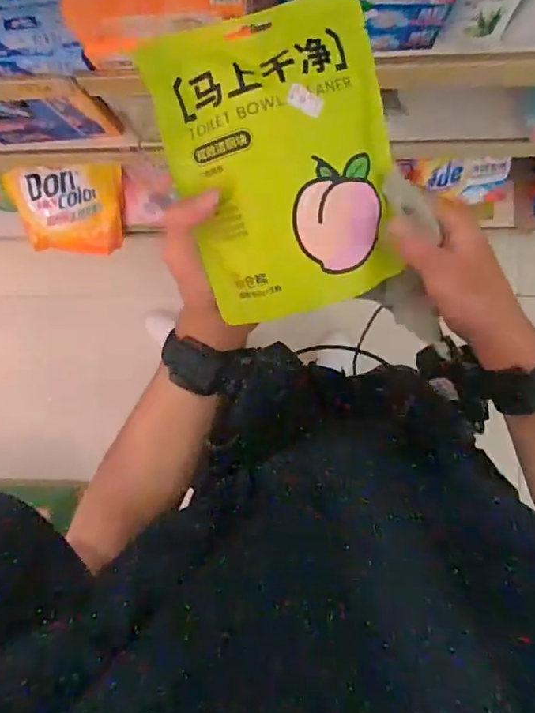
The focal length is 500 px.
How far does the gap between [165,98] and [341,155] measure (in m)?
0.111

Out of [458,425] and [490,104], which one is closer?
[458,425]

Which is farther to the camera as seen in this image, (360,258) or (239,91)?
(360,258)

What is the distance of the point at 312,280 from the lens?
0.313 metres

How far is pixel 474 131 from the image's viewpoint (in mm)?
924

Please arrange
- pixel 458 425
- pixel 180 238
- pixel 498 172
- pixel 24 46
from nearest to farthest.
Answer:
pixel 180 238, pixel 458 425, pixel 24 46, pixel 498 172

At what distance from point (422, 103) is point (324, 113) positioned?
0.746 metres

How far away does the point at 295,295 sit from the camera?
317mm

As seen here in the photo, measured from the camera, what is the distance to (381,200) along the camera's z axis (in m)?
0.312

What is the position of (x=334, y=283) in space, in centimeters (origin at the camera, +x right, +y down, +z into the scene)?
(4.2, -5.0, 31.6)

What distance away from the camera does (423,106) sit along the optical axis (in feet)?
2.965

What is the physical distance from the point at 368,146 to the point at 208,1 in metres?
0.351

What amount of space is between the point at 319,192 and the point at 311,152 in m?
0.023

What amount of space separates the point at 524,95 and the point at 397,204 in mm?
709

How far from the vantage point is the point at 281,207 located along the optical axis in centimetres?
29.5

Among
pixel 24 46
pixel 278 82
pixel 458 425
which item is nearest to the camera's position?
pixel 278 82

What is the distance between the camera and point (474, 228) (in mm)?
328

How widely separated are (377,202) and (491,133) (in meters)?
0.763

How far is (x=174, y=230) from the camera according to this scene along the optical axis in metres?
0.306

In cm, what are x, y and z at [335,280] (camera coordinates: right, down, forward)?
(4.2, -5.1, 31.6)

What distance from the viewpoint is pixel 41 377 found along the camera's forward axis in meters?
1.848

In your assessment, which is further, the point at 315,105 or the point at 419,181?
the point at 419,181

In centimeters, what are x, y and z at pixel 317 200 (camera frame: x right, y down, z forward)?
(3.0, -9.6, 29.6)
